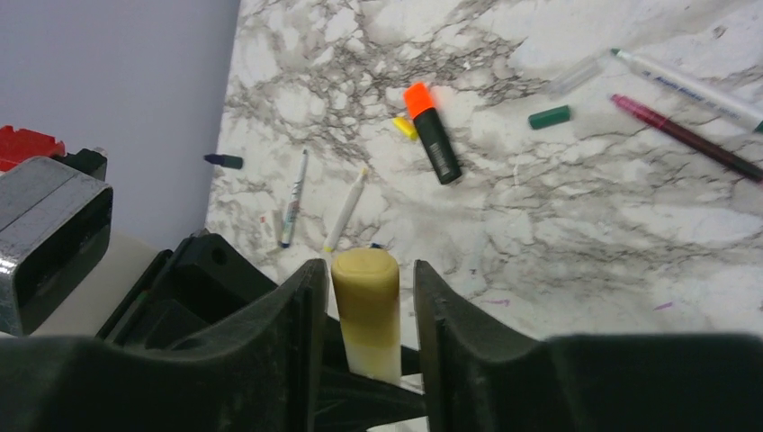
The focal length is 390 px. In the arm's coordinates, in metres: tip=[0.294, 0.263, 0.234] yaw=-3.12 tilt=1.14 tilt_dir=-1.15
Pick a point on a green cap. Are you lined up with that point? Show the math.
Green cap: pixel (544, 119)
Going straight down, the gripper lands at: (369, 267)
Offset right in the picture ~ 0.004 m
Offset up in the picture ~ 0.118 m
Picture right, in the arm's axes = (cos(yaw), sin(yaw)) = (cos(-3.12), sin(-3.12)) = (-1.000, -0.022)
Picture up, in the arm's axes = (-sin(yaw), cos(yaw)) = (0.022, -1.000)
Move = offset right * picture right + offset up * picture up = 0.004 * (-1.000, -0.022) + 0.118 * (0.022, -1.000) = (-0.001, -0.118) m
New position = tip + move = (0.294, 0.263) + (-0.001, -0.118) = (0.293, 0.145) m
Distance to move = sqrt((-0.001)**2 + (-0.118)**2) = 0.118 m
Lined up (within 0.02 m)? 0.118 >= 0.02, so no
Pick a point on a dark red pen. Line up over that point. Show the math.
Dark red pen: pixel (742, 166)
Going straight down, the gripper lands at: (369, 267)
Offset right in the picture ~ 0.118 m
Offset up in the picture ~ 0.058 m
Picture right, in the arm's axes = (cos(yaw), sin(yaw)) = (cos(-3.12), sin(-3.12)) = (-1.000, -0.022)
Picture up, in the arm's axes = (-sin(yaw), cos(yaw)) = (0.022, -1.000)
Move = offset right * picture right + offset up * picture up = 0.118 * (-1.000, -0.022) + 0.058 * (0.022, -1.000) = (-0.117, -0.061) m
New position = tip + move = (0.294, 0.263) + (-0.117, -0.061) = (0.177, 0.202) m
Distance to move = sqrt((-0.117)**2 + (-0.061)**2) = 0.132 m
Lined up to begin with (within 0.02 m)? 0.132 >= 0.02, so no
